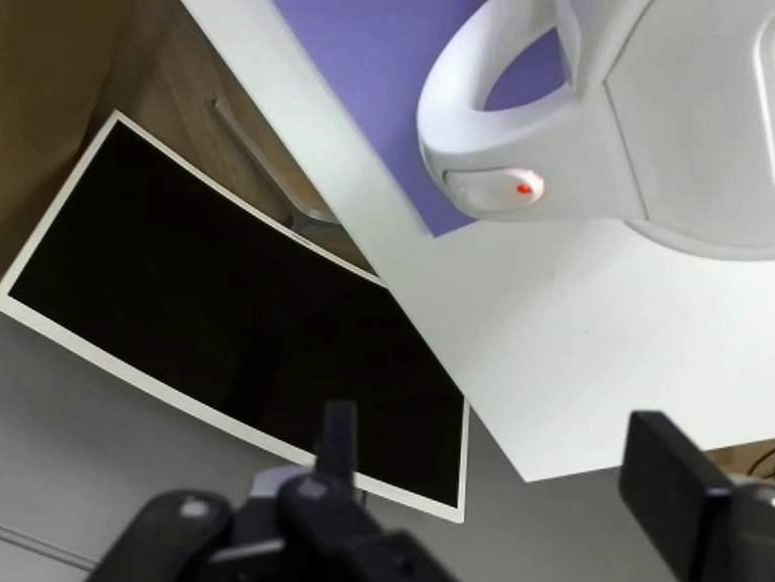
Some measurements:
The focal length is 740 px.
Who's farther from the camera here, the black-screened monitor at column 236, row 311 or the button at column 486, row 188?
The black-screened monitor.

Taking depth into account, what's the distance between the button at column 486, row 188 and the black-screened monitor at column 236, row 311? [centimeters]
90.4 cm.

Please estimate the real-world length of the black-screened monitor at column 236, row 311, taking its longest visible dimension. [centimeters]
73.6 cm.

